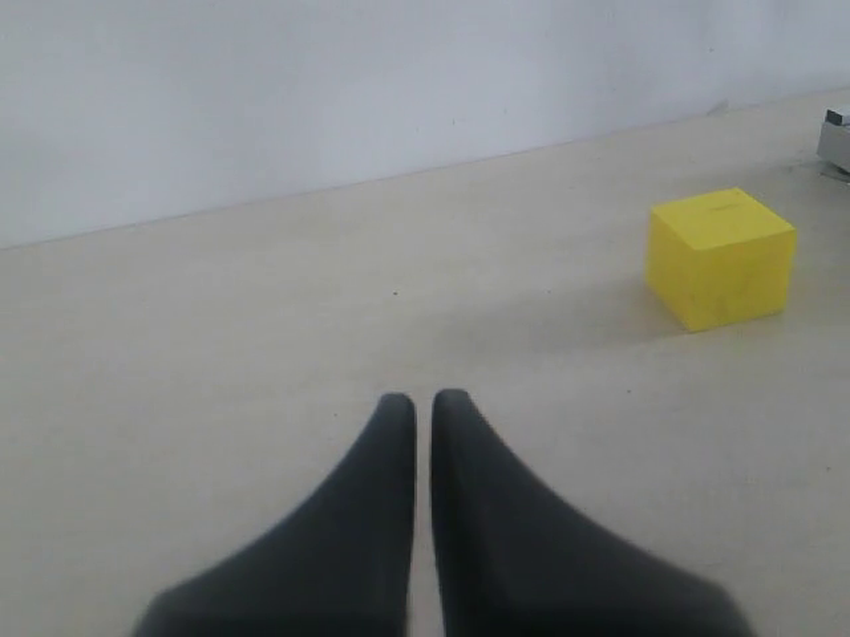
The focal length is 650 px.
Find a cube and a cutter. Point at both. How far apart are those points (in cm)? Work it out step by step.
Cube: pixel (719, 256), depth: about 36.6 cm
Cutter: pixel (838, 134), depth: about 52.9 cm
Gap across the image: about 19.9 cm
Depth gap = 52.9 - 36.6 = 16.3 cm
Distance = sqrt(gap across the image^2 + depth gap^2) = sqrt(19.9^2 + 16.3^2) = 25.7 cm
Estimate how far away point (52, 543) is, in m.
0.33
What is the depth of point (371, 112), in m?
0.64
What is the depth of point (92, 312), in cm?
51.4
